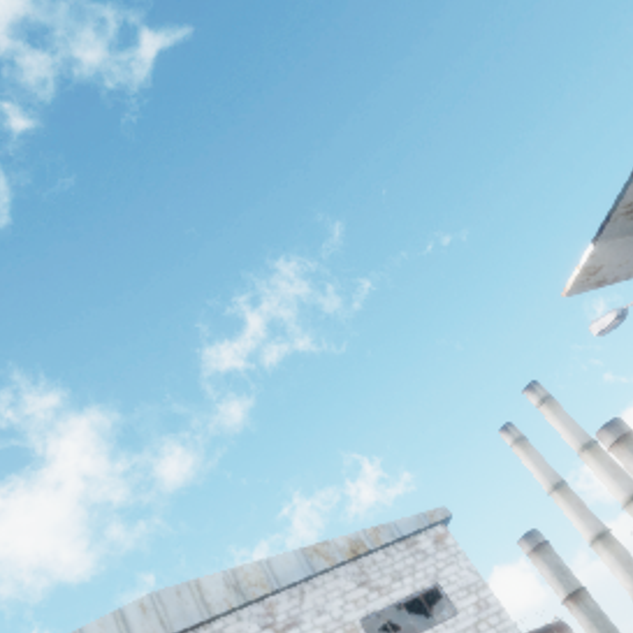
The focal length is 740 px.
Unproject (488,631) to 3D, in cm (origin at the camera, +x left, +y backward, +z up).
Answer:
(-479, -2177, -895)

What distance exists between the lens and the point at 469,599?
22385mm

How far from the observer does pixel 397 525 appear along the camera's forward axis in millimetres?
23294

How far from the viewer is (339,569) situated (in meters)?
22.1

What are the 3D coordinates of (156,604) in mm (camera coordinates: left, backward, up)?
(4344, -19768, -7646)

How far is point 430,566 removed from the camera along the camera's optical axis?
22.9m

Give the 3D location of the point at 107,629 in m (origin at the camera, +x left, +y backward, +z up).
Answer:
(5.44, -19.00, -8.03)

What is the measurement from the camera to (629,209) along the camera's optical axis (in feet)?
8.40

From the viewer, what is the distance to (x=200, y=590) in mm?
20339

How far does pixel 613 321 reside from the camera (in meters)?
16.7

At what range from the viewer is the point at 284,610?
20.8m

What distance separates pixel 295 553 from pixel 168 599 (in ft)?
12.8

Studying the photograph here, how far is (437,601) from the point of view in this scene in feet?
81.5
